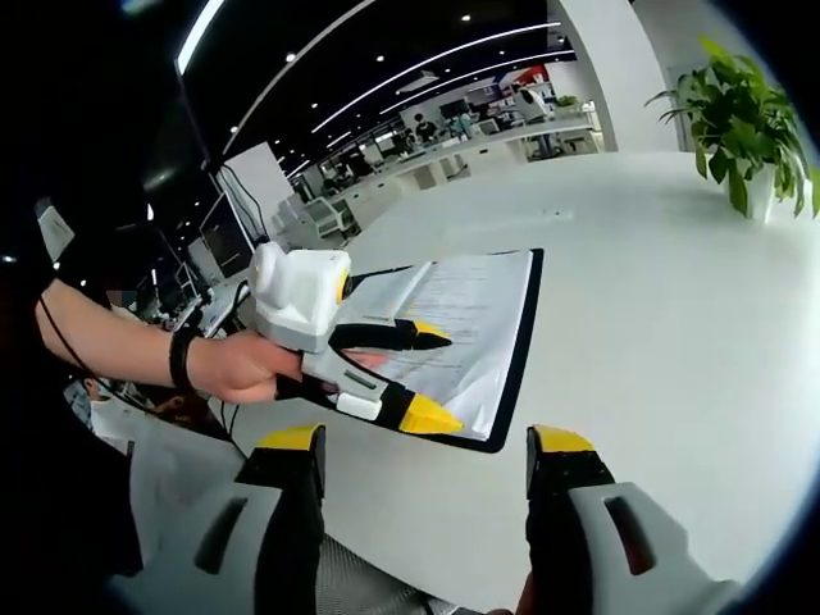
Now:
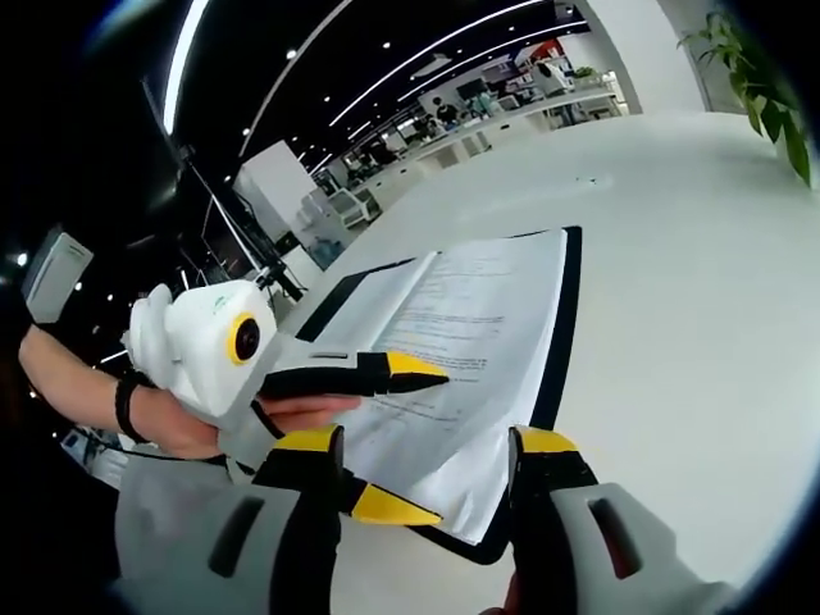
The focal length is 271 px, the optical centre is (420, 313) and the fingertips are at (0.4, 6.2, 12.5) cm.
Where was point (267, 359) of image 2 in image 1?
[338, 313]
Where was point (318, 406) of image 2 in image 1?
[361, 360]
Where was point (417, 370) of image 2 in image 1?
[433, 332]
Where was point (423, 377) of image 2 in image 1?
[436, 338]
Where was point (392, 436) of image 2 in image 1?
[415, 381]
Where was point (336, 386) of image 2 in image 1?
[378, 341]
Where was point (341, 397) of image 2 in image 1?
[376, 354]
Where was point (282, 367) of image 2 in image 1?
[347, 321]
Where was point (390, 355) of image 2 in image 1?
[415, 322]
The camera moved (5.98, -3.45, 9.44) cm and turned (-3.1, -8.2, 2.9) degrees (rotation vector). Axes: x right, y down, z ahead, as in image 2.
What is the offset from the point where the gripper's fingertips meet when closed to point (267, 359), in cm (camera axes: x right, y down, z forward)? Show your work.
Match in image 1: (338, 313)
Lens distortion: too large to triangulate
Depth by eye ≈ 14.7 cm
Right of the camera ≈ -9.5 cm
Down from the camera ≈ 2.9 cm
Offset = (right, down, depth) - fingertips = (-9.5, 2.9, 14.7) - (0.4, 6.2, 12.5) = (-9.9, -3.3, 2.2) cm
Between the fingers? no
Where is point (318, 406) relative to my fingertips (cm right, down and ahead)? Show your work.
Match in image 1: (361, 360)
Lens distortion: too large to triangulate
Depth by eye ≈ 19.2 cm
Right of the camera ≈ -8.0 cm
Down from the camera ≈ 7.3 cm
Offset = (right, down, depth) - fingertips = (-8.0, 7.3, 19.2) - (0.4, 6.2, 12.5) = (-8.4, 1.1, 6.7) cm
Between the fingers? no
